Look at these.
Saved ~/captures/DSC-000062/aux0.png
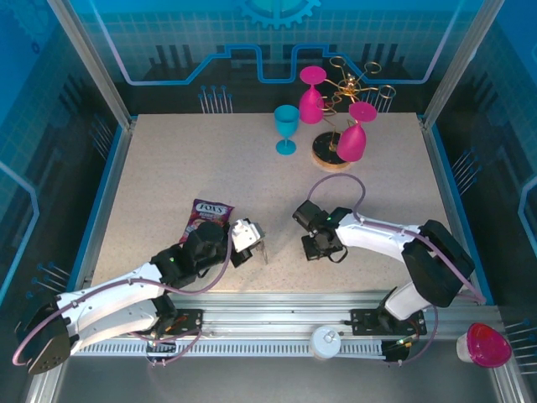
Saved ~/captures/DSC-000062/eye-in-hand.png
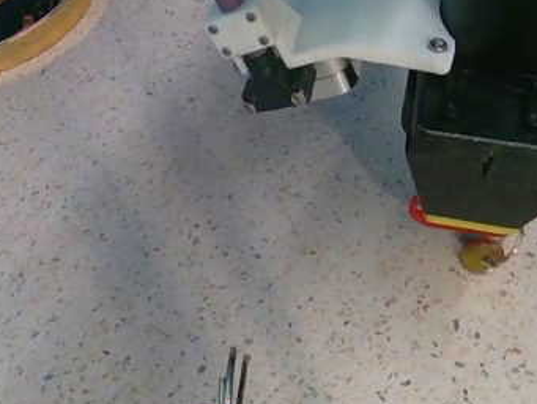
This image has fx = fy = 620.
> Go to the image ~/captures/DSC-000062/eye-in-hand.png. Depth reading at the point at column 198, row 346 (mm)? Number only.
275
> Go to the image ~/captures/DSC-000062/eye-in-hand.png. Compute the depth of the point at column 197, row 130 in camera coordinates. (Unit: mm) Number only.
366
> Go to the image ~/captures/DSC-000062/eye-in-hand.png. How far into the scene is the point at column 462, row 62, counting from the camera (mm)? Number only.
193
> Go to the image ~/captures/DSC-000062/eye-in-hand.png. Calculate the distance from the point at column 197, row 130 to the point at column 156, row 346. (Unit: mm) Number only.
140
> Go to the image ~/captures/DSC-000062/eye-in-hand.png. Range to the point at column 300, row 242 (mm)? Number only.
302
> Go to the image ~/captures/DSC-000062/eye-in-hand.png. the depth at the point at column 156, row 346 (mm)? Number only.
279
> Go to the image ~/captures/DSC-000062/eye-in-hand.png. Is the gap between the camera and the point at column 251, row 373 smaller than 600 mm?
yes
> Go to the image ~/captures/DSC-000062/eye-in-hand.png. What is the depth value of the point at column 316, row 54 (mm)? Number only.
199
